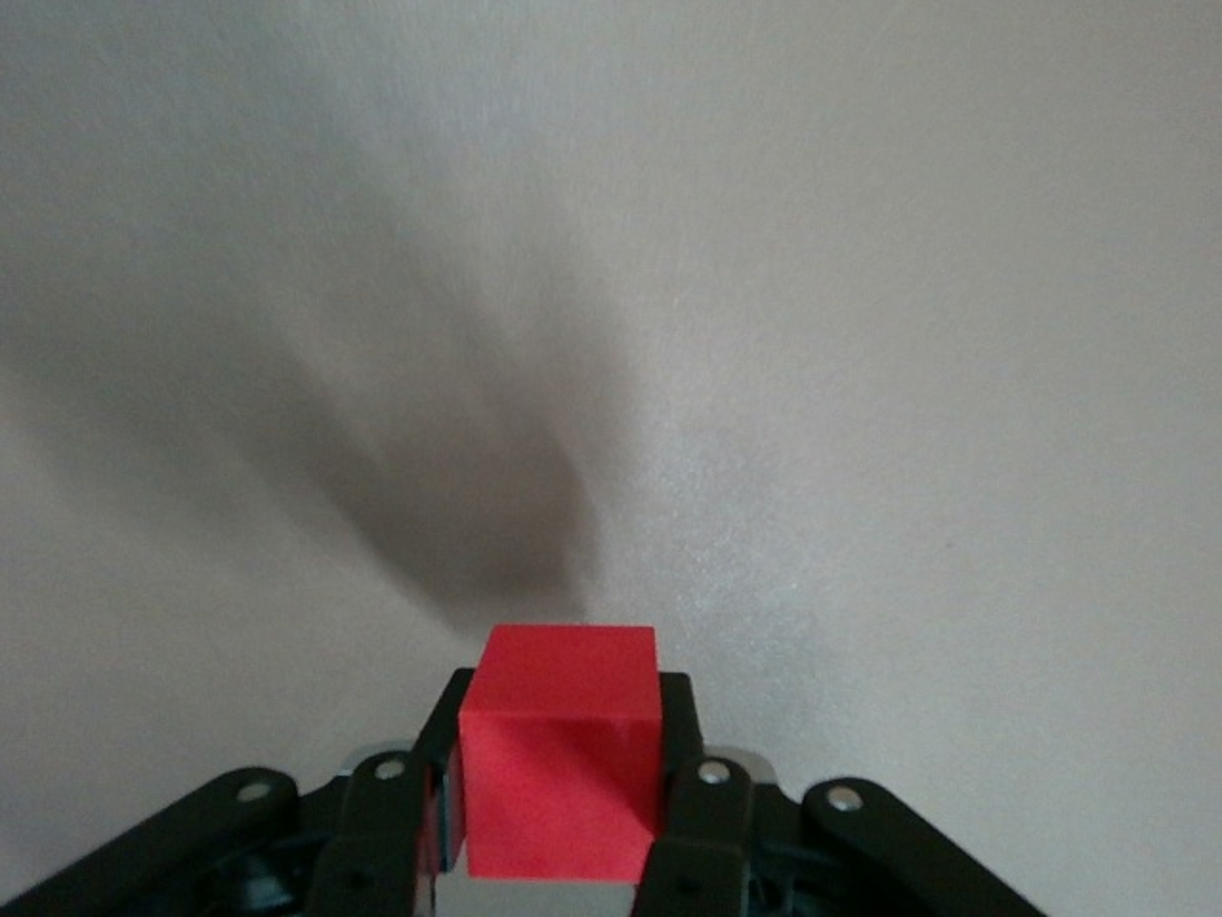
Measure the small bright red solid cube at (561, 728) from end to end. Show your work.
Physical size ≈ 4.9 cm
Edges: (561, 625), (561, 879)
Size in pixels = 879 - 625 = 254 px
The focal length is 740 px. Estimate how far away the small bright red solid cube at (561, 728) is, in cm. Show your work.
Distance from the camera = focal length · physical size / size in pixels = 740 · 4.9 / 254 = 14.3 cm
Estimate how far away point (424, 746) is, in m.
0.13
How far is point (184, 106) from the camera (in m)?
0.17
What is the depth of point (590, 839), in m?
0.13
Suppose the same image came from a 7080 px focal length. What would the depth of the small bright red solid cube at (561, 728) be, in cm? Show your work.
Distance from the camera = focal length · physical size / size in pixels = 7080 · 4.9 / 254 = 136.6 cm
